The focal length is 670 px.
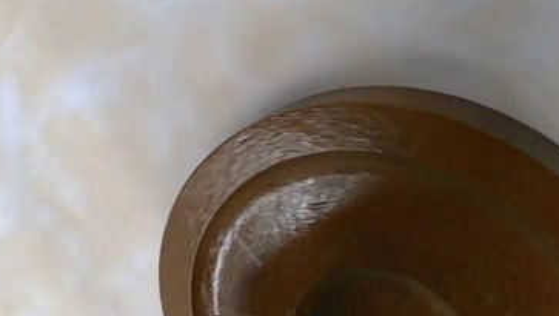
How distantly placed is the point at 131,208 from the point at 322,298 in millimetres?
56

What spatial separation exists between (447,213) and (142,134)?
0.074 metres

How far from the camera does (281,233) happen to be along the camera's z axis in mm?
141

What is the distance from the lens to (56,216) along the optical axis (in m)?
0.182

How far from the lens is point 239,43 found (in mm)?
136

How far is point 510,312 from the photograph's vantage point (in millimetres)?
121

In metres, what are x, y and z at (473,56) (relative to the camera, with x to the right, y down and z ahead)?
(0.033, -0.017, 0.115)

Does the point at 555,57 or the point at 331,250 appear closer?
the point at 555,57

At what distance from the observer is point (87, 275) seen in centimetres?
18.5

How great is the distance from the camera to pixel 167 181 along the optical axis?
15.8cm

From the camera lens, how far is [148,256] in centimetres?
17.1

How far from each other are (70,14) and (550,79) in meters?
0.104

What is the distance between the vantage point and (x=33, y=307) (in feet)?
0.667

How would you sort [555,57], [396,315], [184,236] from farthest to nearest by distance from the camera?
[184,236] > [396,315] > [555,57]

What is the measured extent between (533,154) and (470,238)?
0.019m

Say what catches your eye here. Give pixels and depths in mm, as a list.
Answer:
- dark brown coaster (493, 278): 121 mm

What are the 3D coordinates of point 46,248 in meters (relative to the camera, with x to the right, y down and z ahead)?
(-0.067, 0.026, 0.189)

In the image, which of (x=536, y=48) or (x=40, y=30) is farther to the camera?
(x=40, y=30)
